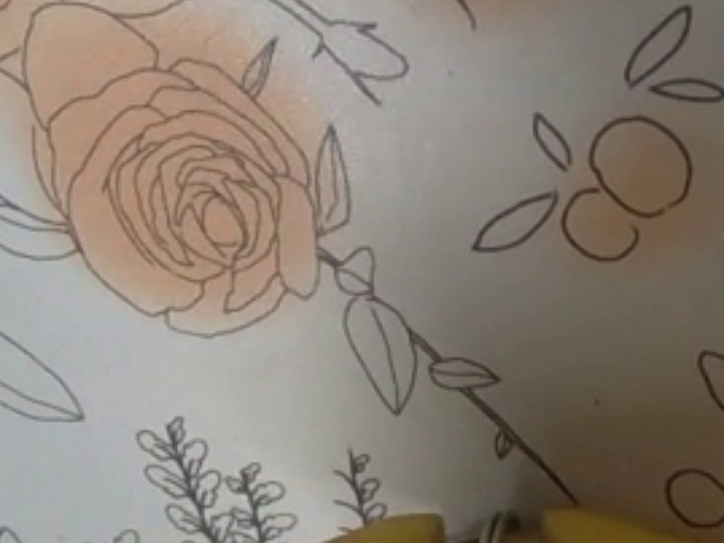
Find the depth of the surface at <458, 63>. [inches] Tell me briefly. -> The surface at <458, 63> has a depth from the camera of 3.4in.
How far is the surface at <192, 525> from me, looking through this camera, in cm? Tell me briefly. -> The camera is separated from the surface at <192, 525> by 11.5cm.
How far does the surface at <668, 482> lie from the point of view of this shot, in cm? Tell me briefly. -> Measured from the camera, the surface at <668, 482> is 9.6cm away.
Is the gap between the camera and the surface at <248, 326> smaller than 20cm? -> Yep
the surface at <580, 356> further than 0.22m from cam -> Nope
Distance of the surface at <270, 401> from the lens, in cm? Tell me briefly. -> Measured from the camera, the surface at <270, 401> is 10.6cm away.
